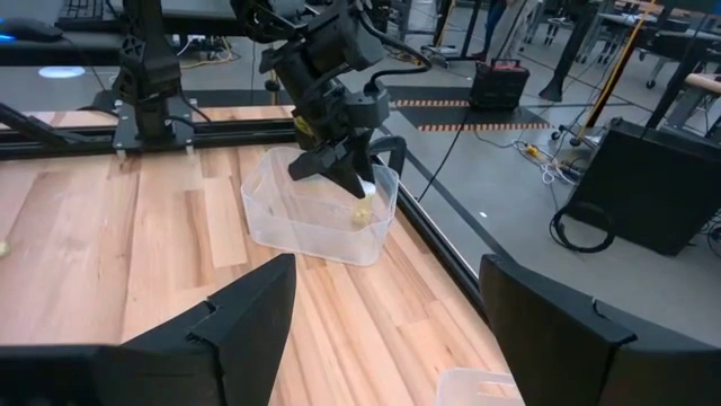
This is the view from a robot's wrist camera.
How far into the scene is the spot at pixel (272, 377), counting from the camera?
About 3.4 inches
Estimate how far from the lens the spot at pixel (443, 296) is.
About 18.3 inches
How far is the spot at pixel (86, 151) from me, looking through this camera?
About 23.7 inches
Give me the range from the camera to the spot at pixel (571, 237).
About 78.9 inches
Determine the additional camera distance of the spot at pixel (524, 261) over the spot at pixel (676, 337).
About 68.6 inches
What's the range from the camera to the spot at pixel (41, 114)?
About 27.0 inches
